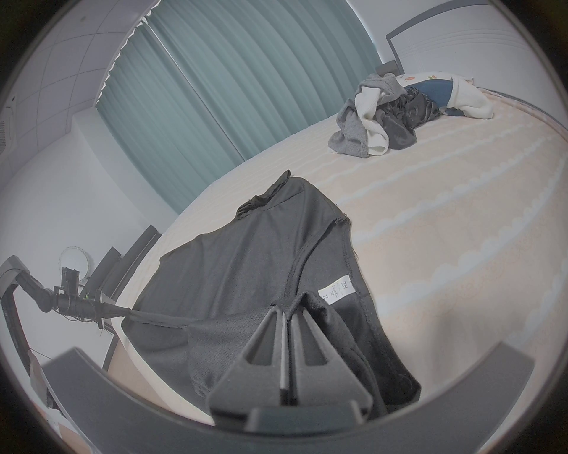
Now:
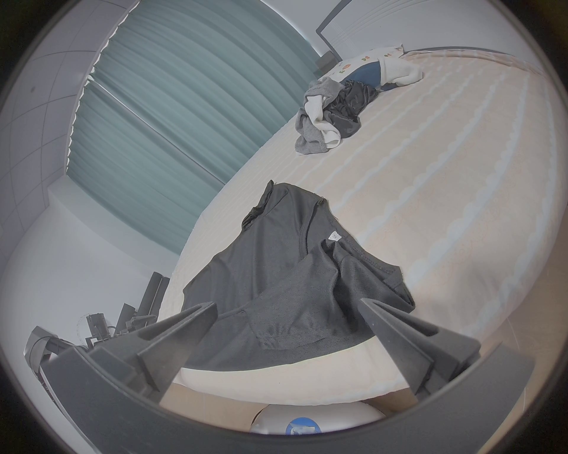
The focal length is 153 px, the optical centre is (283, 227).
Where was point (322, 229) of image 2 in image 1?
[329, 262]
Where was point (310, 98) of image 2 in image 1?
[365, 89]
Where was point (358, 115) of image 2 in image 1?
[415, 130]
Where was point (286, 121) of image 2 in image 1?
[327, 117]
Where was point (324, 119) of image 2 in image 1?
[375, 118]
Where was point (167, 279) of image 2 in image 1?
[158, 237]
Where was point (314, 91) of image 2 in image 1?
[373, 82]
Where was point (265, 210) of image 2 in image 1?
[269, 203]
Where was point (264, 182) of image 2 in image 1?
[280, 170]
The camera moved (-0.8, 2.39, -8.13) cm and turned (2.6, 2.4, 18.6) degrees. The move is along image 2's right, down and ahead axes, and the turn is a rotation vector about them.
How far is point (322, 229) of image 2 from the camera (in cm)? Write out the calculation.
In image 1: (329, 262)
Lens distortion: small
Corrected for the turn = (329, 262) rotated by (-2.6, -2.4, -18.6) degrees = (332, 253)
Disparity in y = 253 - 229 = 24 px
Pixels from centre = 253 - 227 = 26 px
Depth = (focal length * move down - pixels from centre * move ahead) / disparity = (153 * 2.39 - 26 * (-8.13)) / 24 = (365.67 - (-211.38)) / 24 = 577.05 / 24 = 24.0 cm
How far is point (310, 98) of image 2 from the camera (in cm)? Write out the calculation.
In image 1: (365, 89)
Lens distortion: too large to triangulate
Depth ~ 32.9 cm
